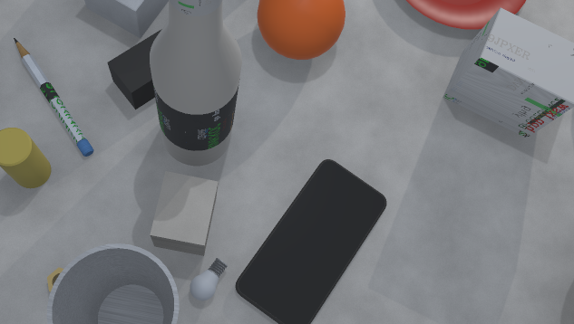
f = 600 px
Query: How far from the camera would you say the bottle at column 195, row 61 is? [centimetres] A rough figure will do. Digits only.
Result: 35
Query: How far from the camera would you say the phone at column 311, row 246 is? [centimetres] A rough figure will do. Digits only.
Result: 49
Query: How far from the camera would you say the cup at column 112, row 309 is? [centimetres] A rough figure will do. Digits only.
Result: 46
